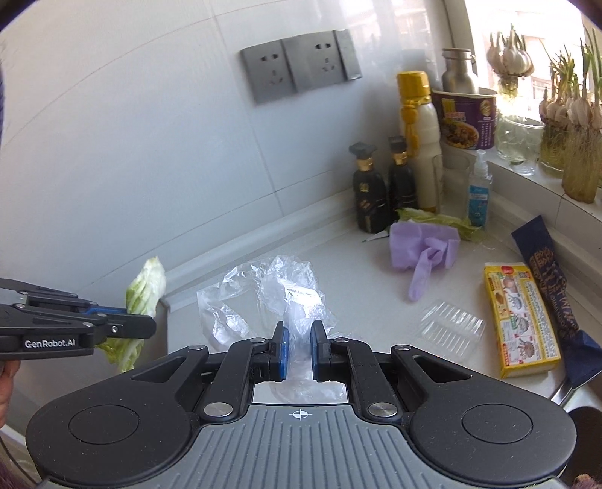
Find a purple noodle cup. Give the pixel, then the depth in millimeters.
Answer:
(467,119), 352 millimeters

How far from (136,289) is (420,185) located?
0.418 metres

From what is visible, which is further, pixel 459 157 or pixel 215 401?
pixel 459 157

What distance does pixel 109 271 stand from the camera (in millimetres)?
375

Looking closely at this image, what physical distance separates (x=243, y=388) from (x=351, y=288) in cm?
32.5

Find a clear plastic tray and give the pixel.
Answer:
(453,329)

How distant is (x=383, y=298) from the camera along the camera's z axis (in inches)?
13.79

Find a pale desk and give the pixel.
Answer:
(358,263)

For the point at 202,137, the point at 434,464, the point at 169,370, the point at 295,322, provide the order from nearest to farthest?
1. the point at 434,464
2. the point at 169,370
3. the point at 295,322
4. the point at 202,137

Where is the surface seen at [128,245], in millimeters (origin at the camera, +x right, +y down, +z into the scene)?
(-272, -26, 370)

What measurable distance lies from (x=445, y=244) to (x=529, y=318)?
0.526 ft

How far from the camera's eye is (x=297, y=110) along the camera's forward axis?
36.1 cm

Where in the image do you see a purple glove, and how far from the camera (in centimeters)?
(421, 245), 37.1 centimeters

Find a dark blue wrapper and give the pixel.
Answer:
[553, 286]

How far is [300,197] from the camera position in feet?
1.447

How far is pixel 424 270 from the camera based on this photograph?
347mm

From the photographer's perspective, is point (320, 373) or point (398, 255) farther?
point (398, 255)

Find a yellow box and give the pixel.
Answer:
(521, 320)

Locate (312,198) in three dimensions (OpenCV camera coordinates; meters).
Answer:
(0.014, -0.104, 0.451)

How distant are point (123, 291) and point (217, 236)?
197mm

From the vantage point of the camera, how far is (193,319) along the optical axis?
413 millimetres

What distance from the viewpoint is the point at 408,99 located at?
344mm

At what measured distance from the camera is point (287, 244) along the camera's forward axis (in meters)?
0.461
